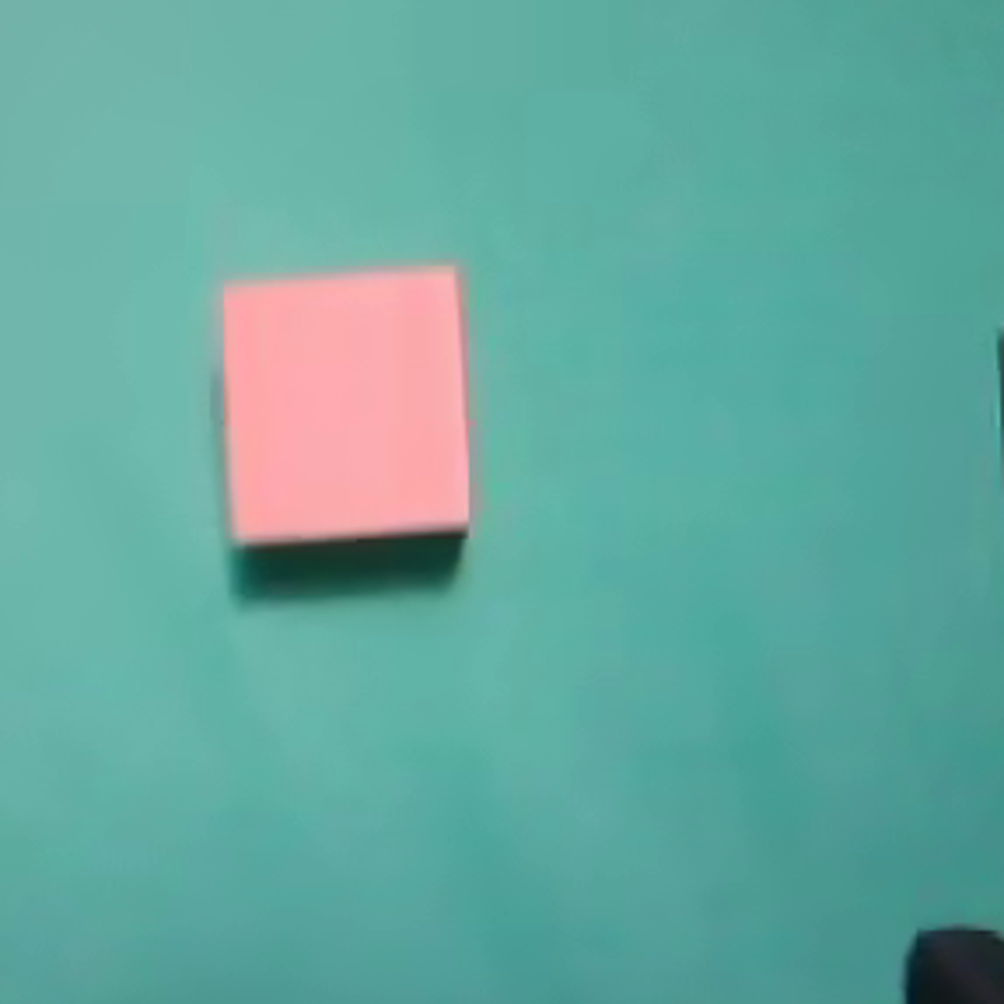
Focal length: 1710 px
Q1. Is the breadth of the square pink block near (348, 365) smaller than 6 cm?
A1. yes

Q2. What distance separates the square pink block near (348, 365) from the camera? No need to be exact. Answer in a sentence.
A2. I'd estimate 21 cm.

